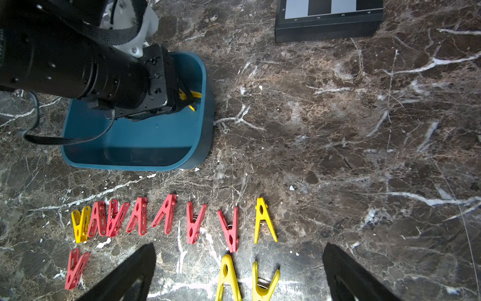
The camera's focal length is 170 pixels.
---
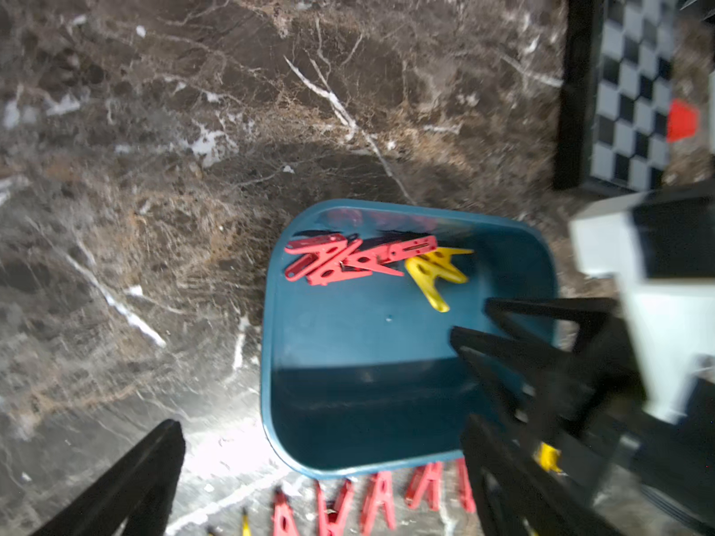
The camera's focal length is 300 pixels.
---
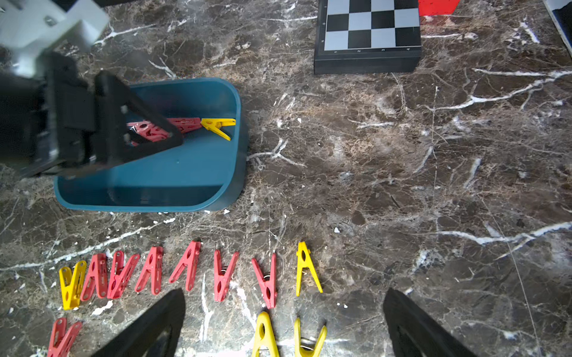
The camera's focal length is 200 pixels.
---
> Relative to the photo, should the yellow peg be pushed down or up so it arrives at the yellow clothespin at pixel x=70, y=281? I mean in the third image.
Up.
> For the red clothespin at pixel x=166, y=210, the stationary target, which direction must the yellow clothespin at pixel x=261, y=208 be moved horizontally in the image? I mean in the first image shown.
Left.
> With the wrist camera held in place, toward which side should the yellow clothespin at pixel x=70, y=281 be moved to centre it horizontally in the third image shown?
Right.
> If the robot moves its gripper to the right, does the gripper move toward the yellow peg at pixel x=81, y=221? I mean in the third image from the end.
No.
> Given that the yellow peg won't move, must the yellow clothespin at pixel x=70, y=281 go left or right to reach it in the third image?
Right.
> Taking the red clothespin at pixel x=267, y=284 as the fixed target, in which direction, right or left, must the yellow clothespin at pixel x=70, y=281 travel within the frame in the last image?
Right.
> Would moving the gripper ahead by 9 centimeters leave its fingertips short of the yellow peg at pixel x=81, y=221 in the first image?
Yes.
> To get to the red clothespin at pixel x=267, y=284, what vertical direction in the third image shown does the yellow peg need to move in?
Up.
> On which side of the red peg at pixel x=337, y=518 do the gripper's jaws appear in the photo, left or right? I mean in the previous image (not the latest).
Left.
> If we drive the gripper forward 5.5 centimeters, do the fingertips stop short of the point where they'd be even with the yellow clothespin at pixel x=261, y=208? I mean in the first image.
Yes.
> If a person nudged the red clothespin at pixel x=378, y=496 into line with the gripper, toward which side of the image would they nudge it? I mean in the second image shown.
Left.
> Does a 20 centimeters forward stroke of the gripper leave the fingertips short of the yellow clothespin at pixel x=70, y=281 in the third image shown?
No.
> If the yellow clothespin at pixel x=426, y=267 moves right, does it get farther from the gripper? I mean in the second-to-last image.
Yes.
